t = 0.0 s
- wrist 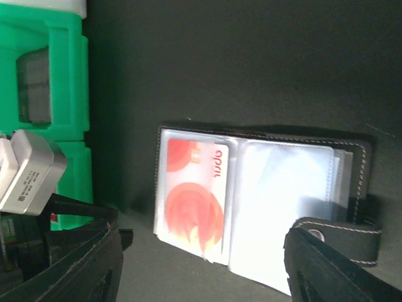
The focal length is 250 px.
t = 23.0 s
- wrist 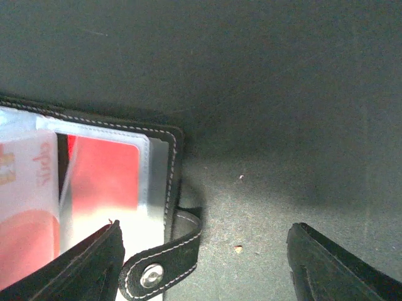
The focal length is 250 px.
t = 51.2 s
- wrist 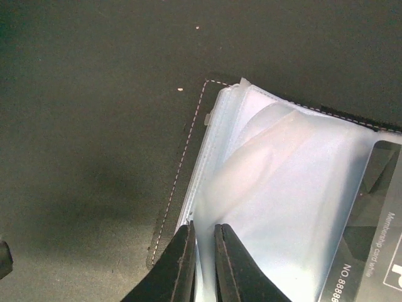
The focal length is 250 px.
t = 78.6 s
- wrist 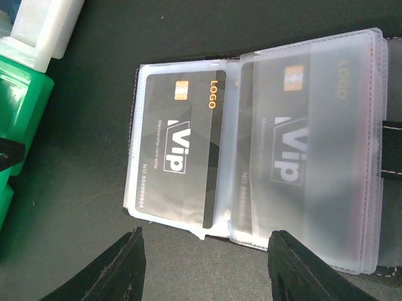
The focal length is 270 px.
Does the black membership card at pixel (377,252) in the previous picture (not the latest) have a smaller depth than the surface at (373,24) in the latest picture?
Yep.
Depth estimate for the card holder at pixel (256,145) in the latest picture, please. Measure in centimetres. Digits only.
12.9
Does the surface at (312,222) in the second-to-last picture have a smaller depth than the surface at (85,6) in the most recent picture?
Yep.
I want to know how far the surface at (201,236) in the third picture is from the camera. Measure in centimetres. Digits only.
10.9
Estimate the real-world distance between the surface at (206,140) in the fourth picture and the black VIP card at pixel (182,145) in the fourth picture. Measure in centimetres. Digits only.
1.6
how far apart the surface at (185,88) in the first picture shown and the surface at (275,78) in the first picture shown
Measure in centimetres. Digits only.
7.4
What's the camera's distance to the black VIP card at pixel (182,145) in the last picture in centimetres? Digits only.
15.1
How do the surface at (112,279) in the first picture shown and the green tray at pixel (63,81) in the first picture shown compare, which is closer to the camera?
surface at (112,279) in the first picture shown
